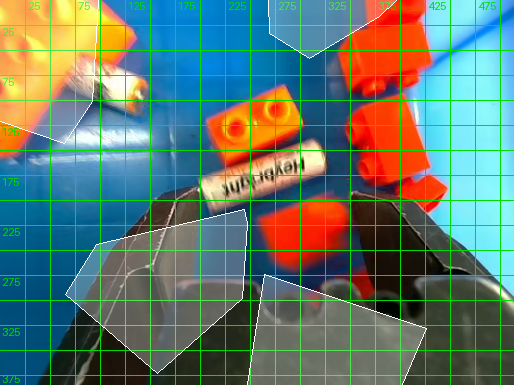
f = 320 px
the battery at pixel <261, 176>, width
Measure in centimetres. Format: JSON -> {"result_cm": 1.4}
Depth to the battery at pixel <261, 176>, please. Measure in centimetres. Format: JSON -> {"result_cm": 11.3}
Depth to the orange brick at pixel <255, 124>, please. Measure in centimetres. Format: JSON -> {"result_cm": 11.0}
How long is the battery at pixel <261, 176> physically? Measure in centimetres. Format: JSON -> {"result_cm": 4.7}
